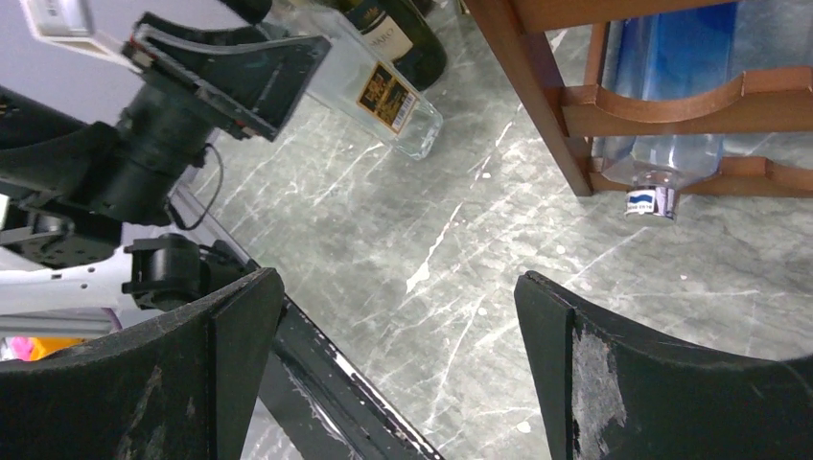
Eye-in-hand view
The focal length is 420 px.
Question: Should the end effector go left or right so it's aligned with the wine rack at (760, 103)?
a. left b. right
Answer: b. right

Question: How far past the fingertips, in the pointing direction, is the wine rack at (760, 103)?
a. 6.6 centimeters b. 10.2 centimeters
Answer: b. 10.2 centimeters

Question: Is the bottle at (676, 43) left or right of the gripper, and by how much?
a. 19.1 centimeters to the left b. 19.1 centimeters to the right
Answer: b. 19.1 centimeters to the right

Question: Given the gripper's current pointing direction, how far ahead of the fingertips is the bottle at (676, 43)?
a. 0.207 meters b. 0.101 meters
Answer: a. 0.207 meters

